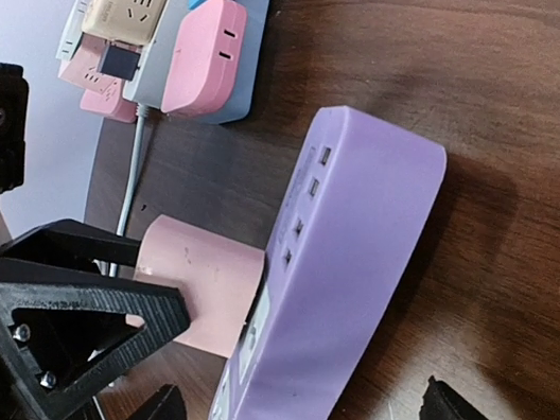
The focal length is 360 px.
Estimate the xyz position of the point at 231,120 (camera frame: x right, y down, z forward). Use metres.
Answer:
(-0.029, -0.053, 0.210)

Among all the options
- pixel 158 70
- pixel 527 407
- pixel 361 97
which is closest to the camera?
pixel 527 407

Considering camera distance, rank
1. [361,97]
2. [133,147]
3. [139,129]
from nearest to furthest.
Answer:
[361,97]
[139,129]
[133,147]

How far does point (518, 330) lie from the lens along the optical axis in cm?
9.0

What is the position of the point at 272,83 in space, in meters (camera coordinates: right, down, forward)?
(-0.005, -0.071, 0.194)

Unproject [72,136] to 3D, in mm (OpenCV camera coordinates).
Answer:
(-338, -120, 513)

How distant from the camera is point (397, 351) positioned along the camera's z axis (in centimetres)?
12.1

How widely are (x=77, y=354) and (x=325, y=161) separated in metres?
0.130

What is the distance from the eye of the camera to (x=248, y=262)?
122 mm

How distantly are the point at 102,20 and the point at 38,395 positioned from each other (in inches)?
10.66

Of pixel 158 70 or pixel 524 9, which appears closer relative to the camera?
pixel 524 9

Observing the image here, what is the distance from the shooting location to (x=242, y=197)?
0.660 feet

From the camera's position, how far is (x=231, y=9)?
0.541 ft

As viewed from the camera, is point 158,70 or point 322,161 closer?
point 322,161

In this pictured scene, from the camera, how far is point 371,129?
8.6 cm

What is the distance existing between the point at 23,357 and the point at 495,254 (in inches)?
6.56

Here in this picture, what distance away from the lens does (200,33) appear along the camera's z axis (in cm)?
17.3

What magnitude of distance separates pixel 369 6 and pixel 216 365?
8.46 inches

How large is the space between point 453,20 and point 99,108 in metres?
0.375

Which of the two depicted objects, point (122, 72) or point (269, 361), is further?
point (122, 72)

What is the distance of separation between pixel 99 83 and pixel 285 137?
11.38 inches

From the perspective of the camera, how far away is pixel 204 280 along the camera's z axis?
115 millimetres

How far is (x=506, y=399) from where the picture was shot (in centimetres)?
8.8
